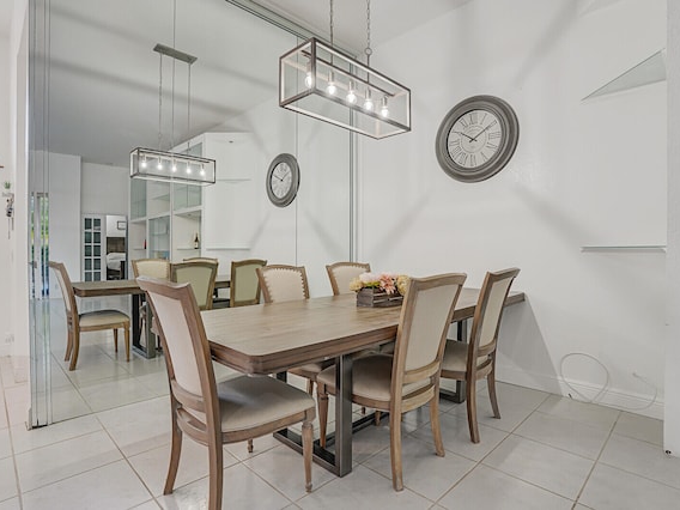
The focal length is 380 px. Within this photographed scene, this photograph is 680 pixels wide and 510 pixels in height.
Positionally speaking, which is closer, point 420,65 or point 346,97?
point 346,97

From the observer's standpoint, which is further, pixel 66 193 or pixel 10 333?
pixel 10 333

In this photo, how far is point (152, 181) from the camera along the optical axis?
276 centimetres

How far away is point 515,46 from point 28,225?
150 inches

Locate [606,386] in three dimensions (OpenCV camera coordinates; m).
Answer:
(1.91, 0.94, 2.75)

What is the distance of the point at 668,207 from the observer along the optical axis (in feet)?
6.89

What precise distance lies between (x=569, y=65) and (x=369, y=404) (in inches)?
113

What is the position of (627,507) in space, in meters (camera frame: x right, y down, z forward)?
(1.24, 1.09, 1.66)

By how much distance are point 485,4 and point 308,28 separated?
164 centimetres

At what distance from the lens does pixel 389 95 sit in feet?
8.30

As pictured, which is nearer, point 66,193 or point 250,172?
point 66,193

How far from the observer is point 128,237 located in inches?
109

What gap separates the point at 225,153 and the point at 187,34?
962 mm

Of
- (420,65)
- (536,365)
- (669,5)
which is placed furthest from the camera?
(420,65)

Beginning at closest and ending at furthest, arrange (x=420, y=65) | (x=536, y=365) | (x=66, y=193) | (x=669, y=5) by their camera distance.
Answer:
1. (x=669, y=5)
2. (x=66, y=193)
3. (x=536, y=365)
4. (x=420, y=65)

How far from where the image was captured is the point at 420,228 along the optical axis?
12.2 ft

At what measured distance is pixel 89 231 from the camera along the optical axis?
258 cm

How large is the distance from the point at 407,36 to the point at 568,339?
3207 mm

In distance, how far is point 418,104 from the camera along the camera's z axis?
3757mm

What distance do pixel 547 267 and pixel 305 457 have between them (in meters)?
2.35

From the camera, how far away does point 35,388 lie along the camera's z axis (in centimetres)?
227

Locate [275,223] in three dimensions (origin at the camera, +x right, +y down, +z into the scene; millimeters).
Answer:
(-648, -321, 3775)

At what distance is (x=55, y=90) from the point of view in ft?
7.79
